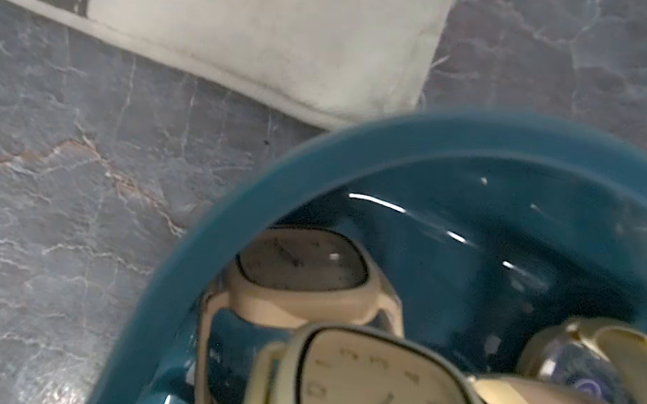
Not the pixel distance, the real one: how far is the point at (204, 7) from the point at (192, 70) (mm)?
14 millimeters
Work out which of the point at (319, 350) and the point at (192, 70) is closer to the camera.
The point at (319, 350)
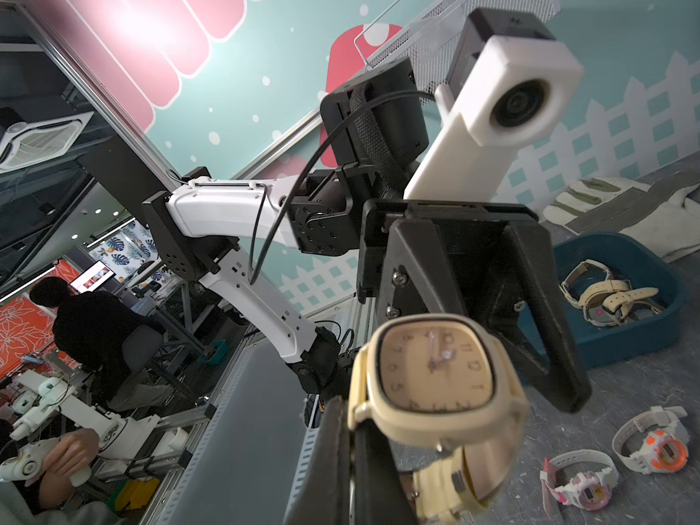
Not the pixel distance, the real one: how far is the point at (690, 100) from the point at (626, 379) (mm)?
513 millimeters
Work out which of the point at (451, 280) and the point at (10, 465) is closer to the camera.
The point at (451, 280)
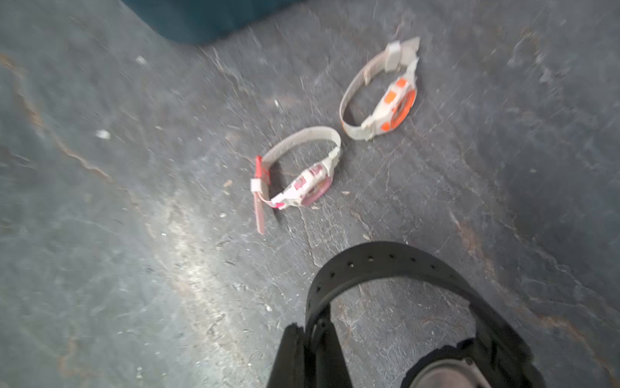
Not the pixel distance, the real one: how far is the point at (263, 296) from the point at (270, 176) (mm)?
81 millimeters
